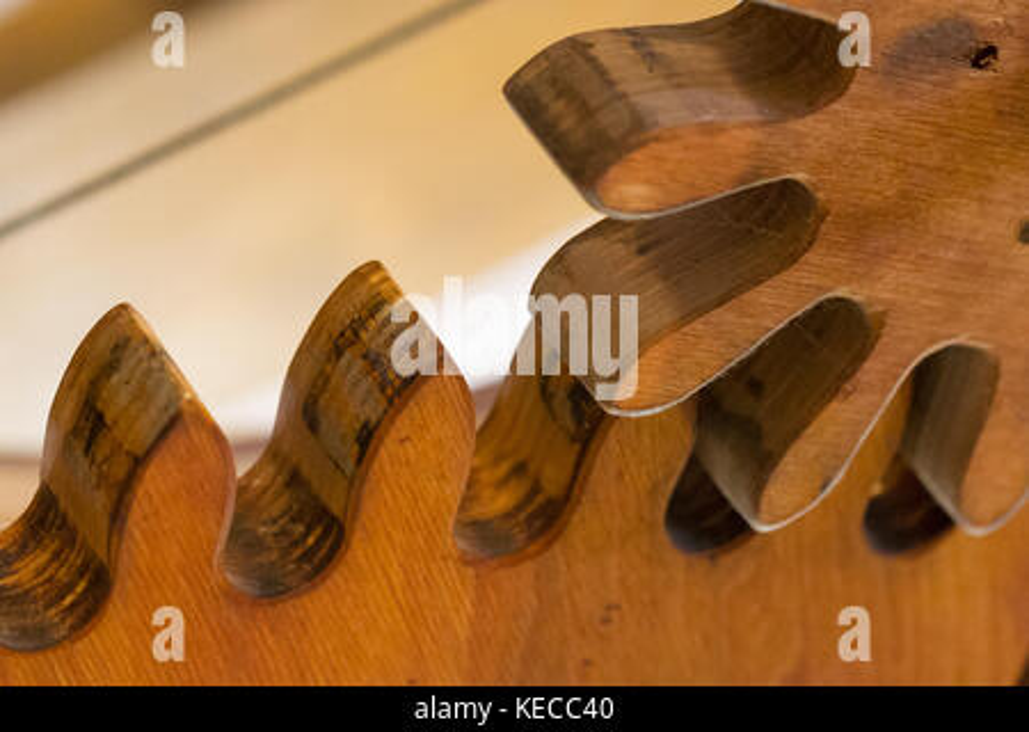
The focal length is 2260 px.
Question: Roughly how far is pixel (677, 312) from the curved gear tooth near (328, 438) in the actual scene?
Answer: 8.3 cm

Question: depth of pixel (200, 108)
Answer: 70.5 cm

Question: Estimate the distance between the camera and the curved gear tooth near (328, 438).
Answer: 50.3 cm

Question: what depth is pixel (266, 229) at
Answer: 75.1 cm

Question: Determine the distance from pixel (774, 229) to pixel (266, 229).
Answer: 29.4 cm

Question: Checking: how far is pixel (774, 229) from my camera right now?
Answer: 49.3 cm

Question: what is distance of pixel (677, 312) to the camera
Answer: 48.7 cm

